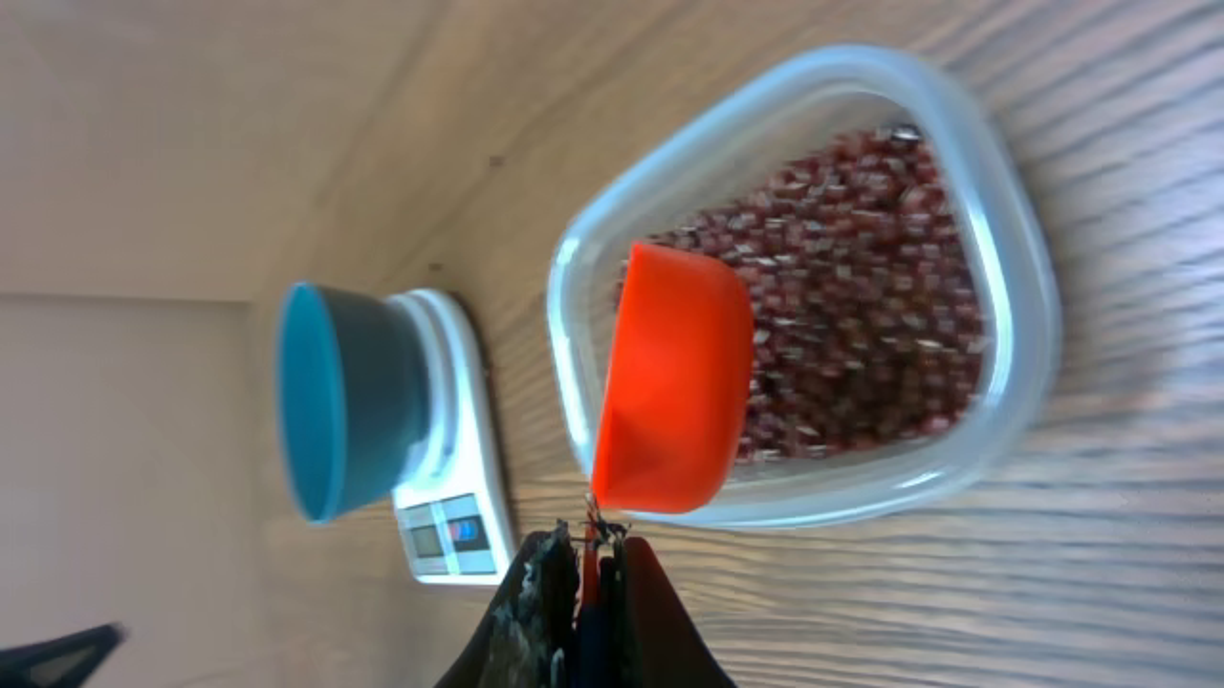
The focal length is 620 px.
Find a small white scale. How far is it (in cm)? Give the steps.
Pixel: (448, 499)
Edge pixels: (412, 290), (464, 584)
Span in the image = √((464 - 412)² + (584 - 290)²) = 299 px
Physical span ≈ 21.4 cm
Depth = focal length × physical span / span in the image = 620 × 21.4 / 299 = 44.4 cm
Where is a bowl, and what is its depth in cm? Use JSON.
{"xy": [838, 88], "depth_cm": 15.6}
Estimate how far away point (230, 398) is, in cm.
106.7
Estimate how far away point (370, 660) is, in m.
0.646
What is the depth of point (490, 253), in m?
0.431
